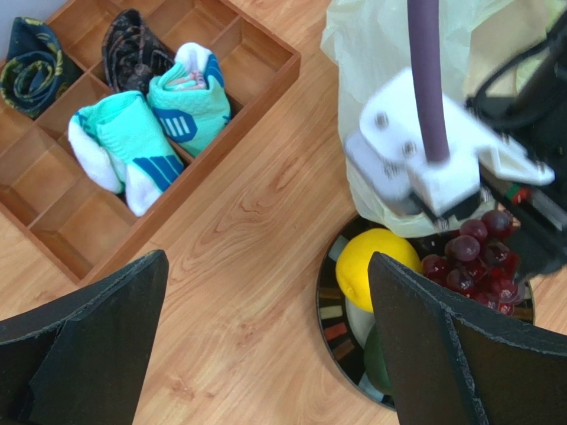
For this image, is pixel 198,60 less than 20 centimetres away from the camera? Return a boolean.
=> False
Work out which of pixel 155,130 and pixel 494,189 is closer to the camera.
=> Pixel 494,189.
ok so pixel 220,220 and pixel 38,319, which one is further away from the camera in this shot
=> Pixel 220,220.
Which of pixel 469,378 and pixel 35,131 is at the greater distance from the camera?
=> Pixel 35,131.
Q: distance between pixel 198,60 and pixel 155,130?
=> About 9.2 centimetres.
